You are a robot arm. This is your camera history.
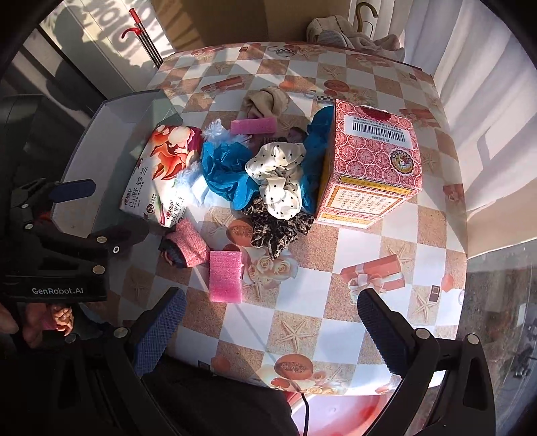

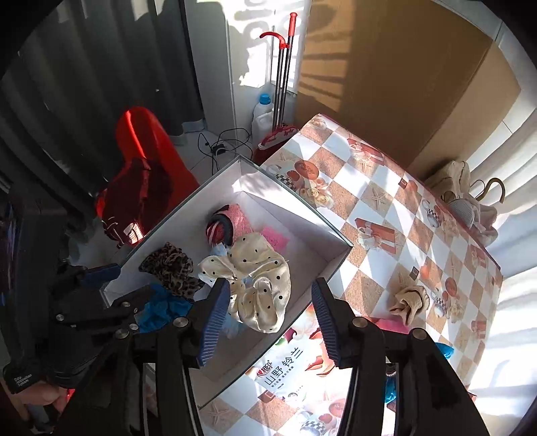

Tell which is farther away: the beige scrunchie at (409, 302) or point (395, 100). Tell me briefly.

point (395, 100)

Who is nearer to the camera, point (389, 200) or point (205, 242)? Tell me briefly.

That's point (205, 242).

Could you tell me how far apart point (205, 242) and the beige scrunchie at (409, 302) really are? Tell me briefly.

~13.7 in

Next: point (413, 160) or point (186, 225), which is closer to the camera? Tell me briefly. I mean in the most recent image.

Point (186, 225), I think.

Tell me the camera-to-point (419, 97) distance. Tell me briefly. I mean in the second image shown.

13.9 in.

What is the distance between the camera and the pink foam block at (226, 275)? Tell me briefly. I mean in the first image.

Around 10.3 in.

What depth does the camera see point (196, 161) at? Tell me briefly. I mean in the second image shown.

I'd estimate 41.9 in.

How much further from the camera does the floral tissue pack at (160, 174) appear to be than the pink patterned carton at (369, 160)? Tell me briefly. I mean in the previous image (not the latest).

By about 4.5 in.

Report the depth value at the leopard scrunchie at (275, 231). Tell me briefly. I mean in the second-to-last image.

The camera is 10.0 in from the leopard scrunchie at (275, 231).

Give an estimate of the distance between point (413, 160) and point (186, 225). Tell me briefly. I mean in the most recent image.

Best guess: 24.6 in.

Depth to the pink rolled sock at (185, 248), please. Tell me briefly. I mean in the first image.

I'd say 10.1 in.

